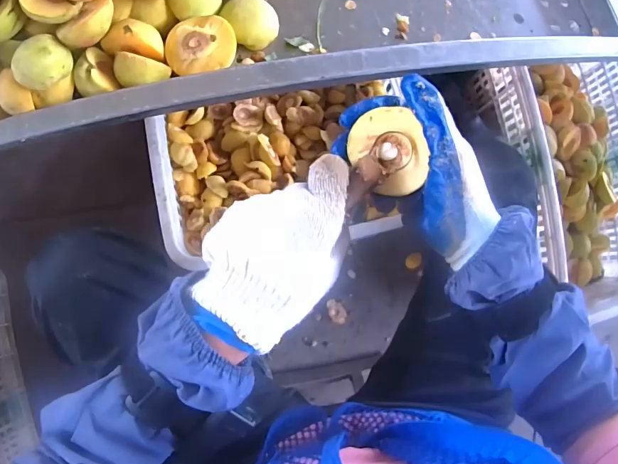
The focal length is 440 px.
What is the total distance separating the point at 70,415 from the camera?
0.255 metres

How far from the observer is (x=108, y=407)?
0.260m

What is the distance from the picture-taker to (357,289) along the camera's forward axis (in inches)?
30.98

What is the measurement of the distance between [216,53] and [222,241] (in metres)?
0.186

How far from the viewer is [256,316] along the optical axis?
27.2 centimetres

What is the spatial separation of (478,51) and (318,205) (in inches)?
9.55

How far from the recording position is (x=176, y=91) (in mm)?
346

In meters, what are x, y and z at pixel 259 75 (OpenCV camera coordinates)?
(-0.041, -0.133, 0.357)

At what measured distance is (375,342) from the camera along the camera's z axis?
805mm

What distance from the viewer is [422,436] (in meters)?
0.278

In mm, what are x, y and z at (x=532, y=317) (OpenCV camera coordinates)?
(175, 68, 304)

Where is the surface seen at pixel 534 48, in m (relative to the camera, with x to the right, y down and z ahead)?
(0.249, -0.185, 0.395)

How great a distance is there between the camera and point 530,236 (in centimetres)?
27.1

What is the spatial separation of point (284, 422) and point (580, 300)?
11.03 inches

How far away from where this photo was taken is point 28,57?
29.8cm
